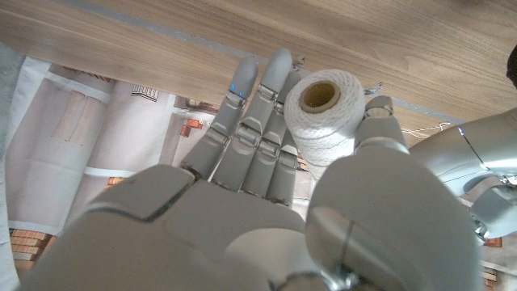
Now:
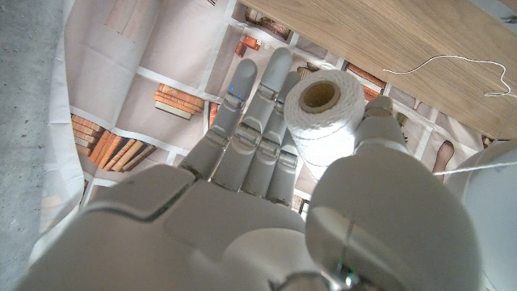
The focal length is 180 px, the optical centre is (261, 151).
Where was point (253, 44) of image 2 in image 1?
[196, 124]
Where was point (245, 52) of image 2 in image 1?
[190, 132]
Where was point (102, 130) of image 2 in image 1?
[49, 237]
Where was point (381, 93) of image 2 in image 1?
hidden
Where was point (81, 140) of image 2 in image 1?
[22, 254]
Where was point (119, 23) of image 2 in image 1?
[67, 132]
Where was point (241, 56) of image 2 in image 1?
[187, 135]
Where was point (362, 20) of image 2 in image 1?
hidden
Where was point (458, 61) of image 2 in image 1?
hidden
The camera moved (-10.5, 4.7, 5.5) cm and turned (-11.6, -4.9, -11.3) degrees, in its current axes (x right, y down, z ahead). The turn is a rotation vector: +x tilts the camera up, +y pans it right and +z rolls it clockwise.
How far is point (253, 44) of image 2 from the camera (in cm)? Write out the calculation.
Same point in image 1: (196, 124)
Lens distortion: small, but non-square pixels can throw off triangulation
Depth by eye ~ 49.7 cm
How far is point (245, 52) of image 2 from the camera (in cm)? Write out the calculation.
Same point in image 1: (190, 132)
Lens distortion: small, but non-square pixels can throw off triangulation
Depth by eye ~ 50.0 cm
